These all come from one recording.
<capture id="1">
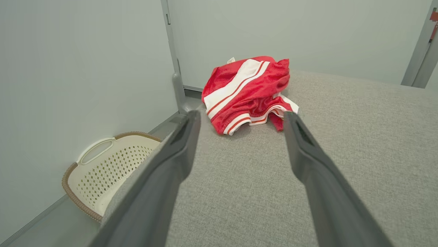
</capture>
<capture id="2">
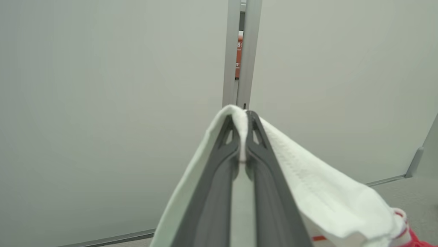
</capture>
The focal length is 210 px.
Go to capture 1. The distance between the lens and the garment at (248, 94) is 13.1 inches.
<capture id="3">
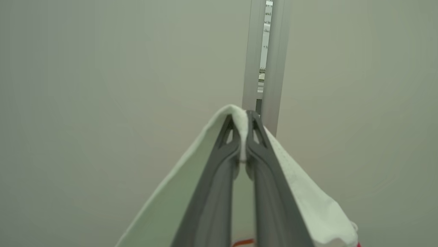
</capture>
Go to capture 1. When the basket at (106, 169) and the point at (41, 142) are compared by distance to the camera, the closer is the point at (41, 142).
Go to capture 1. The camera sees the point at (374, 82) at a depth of 17.0 inches.
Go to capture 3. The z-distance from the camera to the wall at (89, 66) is 14.2 inches.
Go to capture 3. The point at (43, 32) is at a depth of 13.3 inches.
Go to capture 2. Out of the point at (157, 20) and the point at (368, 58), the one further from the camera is the point at (368, 58).
